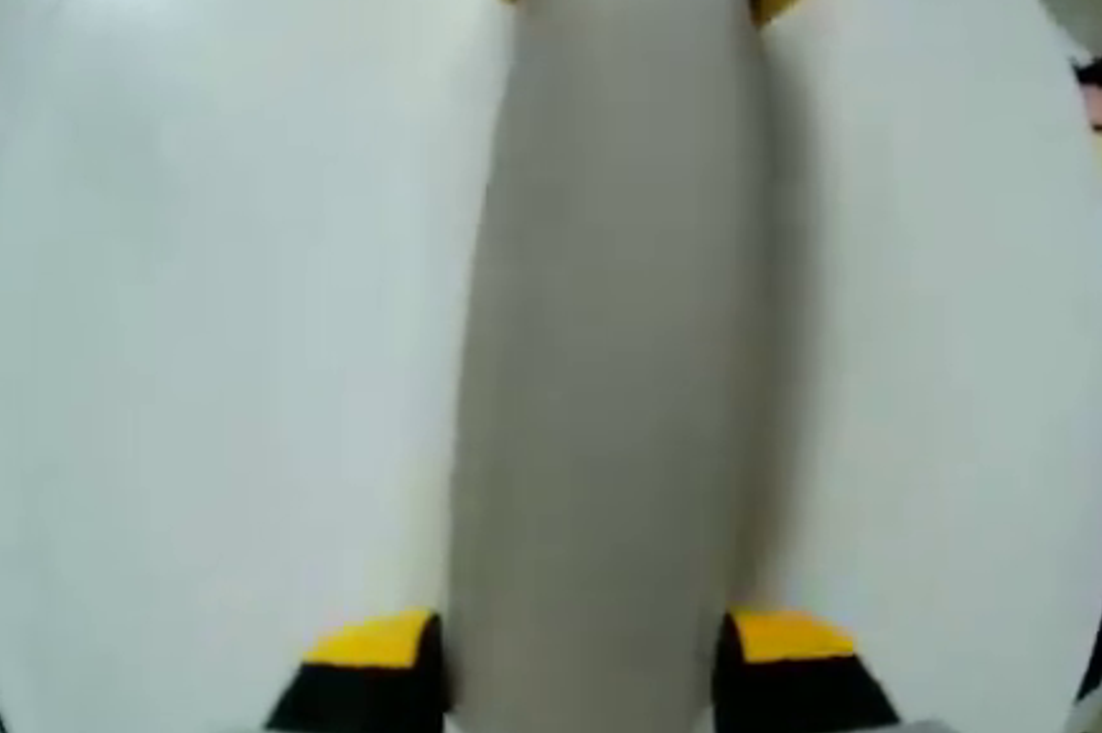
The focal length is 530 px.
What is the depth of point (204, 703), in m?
0.118
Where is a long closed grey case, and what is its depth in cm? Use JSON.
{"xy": [617, 309], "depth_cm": 9.0}
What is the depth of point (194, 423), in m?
0.122
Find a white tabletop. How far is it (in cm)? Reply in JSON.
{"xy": [189, 360], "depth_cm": 12.3}
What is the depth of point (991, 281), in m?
0.124
